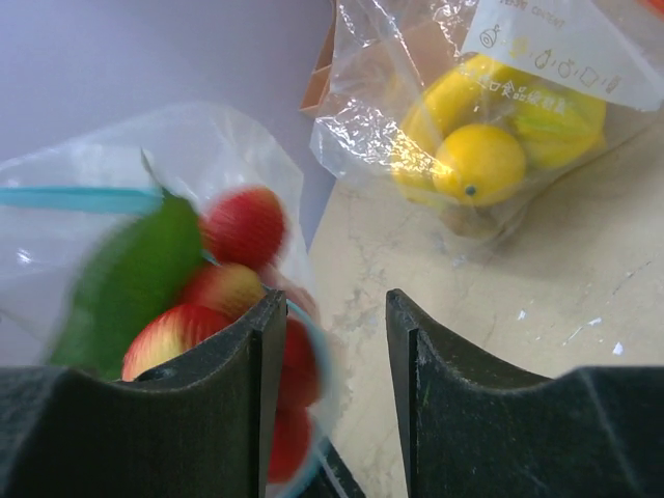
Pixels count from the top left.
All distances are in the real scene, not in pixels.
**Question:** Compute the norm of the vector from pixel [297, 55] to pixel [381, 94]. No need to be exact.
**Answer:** ~0.39 metres

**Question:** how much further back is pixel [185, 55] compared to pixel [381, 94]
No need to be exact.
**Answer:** Around 0.26 metres, I think.

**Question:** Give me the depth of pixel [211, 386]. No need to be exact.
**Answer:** The camera is 0.07 metres from pixel [211, 386].

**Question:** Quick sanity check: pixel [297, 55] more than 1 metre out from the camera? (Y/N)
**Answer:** N

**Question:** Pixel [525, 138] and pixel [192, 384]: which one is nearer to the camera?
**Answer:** Pixel [192, 384], I think.

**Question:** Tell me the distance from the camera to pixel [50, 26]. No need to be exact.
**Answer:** Maybe 0.50 metres.

